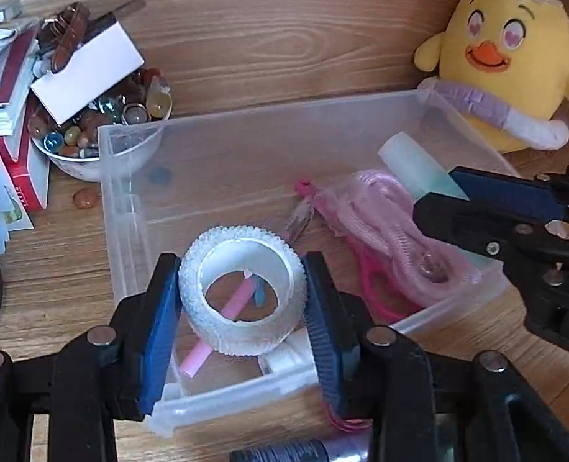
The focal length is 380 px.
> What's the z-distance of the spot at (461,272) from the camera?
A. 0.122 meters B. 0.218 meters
B. 0.218 meters
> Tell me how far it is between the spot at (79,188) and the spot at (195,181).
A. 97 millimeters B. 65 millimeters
A. 97 millimeters
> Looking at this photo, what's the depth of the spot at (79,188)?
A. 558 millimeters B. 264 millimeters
B. 264 millimeters
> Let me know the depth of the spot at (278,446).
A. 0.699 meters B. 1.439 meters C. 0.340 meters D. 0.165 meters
D. 0.165 meters
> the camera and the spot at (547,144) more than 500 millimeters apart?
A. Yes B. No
B. No
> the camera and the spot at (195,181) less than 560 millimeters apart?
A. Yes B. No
A. Yes
